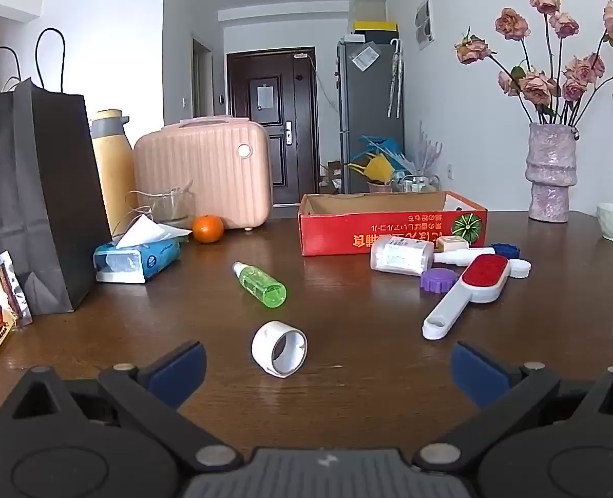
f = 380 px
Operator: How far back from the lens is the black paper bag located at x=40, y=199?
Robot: Approximately 42.0 cm.
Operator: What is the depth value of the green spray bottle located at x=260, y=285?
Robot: Approximately 47.3 cm.
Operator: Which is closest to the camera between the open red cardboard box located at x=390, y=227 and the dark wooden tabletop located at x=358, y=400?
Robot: The dark wooden tabletop.
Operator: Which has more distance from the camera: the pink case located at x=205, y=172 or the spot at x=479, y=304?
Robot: The pink case located at x=205, y=172.
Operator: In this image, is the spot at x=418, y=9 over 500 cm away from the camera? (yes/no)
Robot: No.
